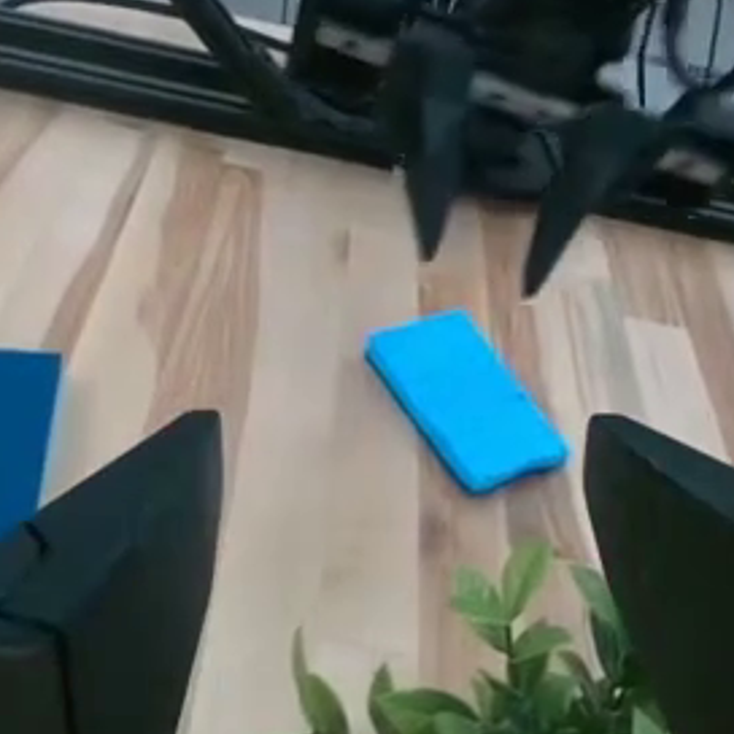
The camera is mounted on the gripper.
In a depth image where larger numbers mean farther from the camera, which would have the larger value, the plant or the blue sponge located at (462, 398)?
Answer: the blue sponge
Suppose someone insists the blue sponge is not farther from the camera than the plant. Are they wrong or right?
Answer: wrong
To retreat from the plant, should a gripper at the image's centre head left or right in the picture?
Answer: left
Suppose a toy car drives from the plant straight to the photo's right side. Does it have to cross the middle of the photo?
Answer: no
